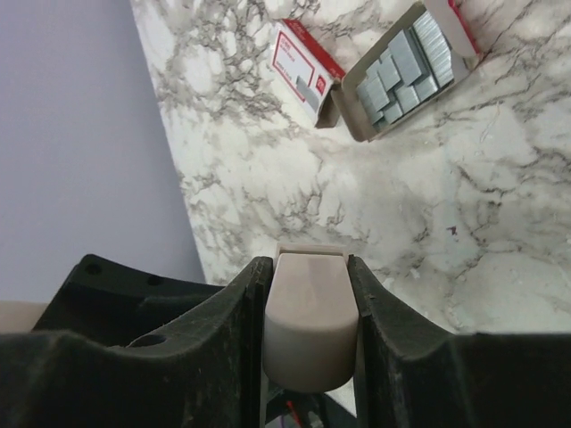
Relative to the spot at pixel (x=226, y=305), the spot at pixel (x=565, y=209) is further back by 54 millimetres.
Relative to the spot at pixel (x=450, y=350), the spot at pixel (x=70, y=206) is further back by 585 millimetres.
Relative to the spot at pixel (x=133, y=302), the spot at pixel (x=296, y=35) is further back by 36 millimetres.
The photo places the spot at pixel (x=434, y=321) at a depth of 236 millimetres.
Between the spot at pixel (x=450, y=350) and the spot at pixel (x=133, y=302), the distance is 205 millimetres.
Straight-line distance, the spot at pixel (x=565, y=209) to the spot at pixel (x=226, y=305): 145 millimetres.
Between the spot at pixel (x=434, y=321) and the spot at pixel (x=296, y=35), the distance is 204 millimetres.
